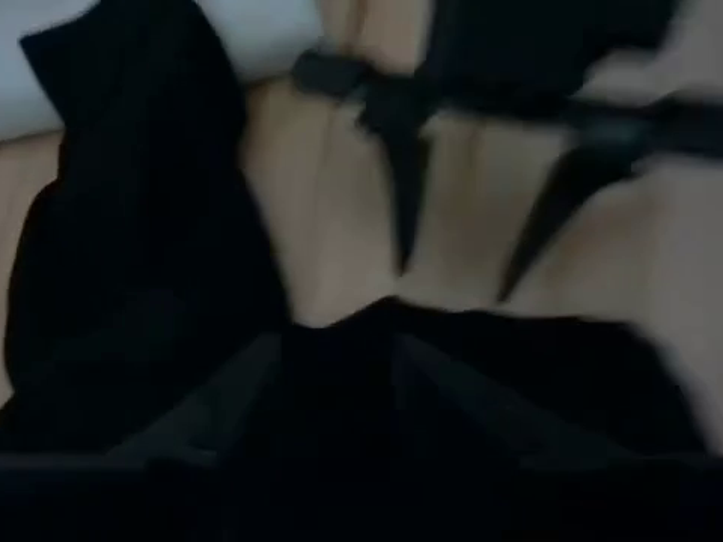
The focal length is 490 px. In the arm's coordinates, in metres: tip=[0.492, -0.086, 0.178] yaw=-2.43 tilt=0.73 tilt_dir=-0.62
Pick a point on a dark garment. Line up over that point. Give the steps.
Dark garment: pixel (539, 449)
Where the gripper would land: (381, 415)
Offset right in the image ≈ 0.029 m
Offset up in the image ≈ -0.020 m
Image right, in the arm's axes = (cos(yaw), sin(yaw)) = (cos(-2.43), sin(-2.43)) = (-0.757, -0.653)
Image up, in the arm's axes = (-sin(yaw), cos(yaw)) = (0.653, -0.757)
Move = offset right × image right + offset up × image up = 0.029 × (-0.757, -0.653) + (-0.020) × (0.653, -0.757) = (-0.035, -0.004) m
Target = tip + move = (0.492, -0.086) + (-0.035, -0.004) = (0.457, -0.090) m
Length of the move = √((-0.035)² + (-0.004)²) = 0.035 m
Already lined up (within 0.02 m)? 0.035 ≥ 0.02, so no
